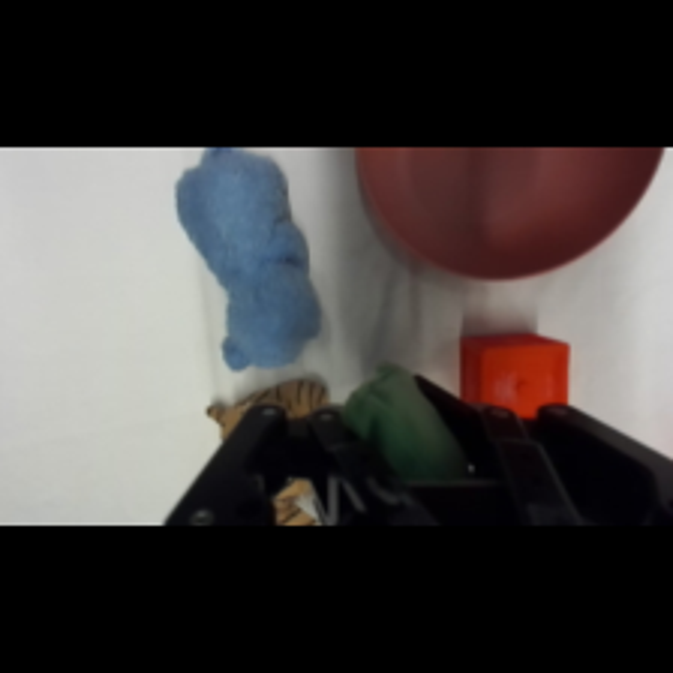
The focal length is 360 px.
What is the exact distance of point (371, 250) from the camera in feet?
0.931

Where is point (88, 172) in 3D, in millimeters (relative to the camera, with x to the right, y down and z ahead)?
(-199, -135, 290)

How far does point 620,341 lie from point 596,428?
0.731 feet

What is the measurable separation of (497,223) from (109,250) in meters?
0.308

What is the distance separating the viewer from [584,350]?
28.3 cm

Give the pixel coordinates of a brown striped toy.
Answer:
(277,404)

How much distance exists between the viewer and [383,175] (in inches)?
10.14

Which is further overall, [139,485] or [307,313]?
[139,485]

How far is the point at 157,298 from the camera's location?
30.3 centimetres

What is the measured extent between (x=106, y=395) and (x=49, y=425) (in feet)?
0.214

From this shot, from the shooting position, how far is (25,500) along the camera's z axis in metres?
0.345

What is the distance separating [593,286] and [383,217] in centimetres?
17.3

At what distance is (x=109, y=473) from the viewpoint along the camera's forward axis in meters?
0.332

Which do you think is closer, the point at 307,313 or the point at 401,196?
the point at 307,313

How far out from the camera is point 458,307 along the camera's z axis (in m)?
0.285

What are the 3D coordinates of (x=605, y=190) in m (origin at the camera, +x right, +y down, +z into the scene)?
(0.171, -0.096, 0.232)

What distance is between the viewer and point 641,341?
27.8 centimetres

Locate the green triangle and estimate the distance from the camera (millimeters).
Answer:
(395, 425), 124 millimeters

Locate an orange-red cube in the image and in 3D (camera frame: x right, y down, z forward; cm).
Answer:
[515, 374], at (11.7, 2.2, 23.9)

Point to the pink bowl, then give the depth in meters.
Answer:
(503,211), 0.268 meters
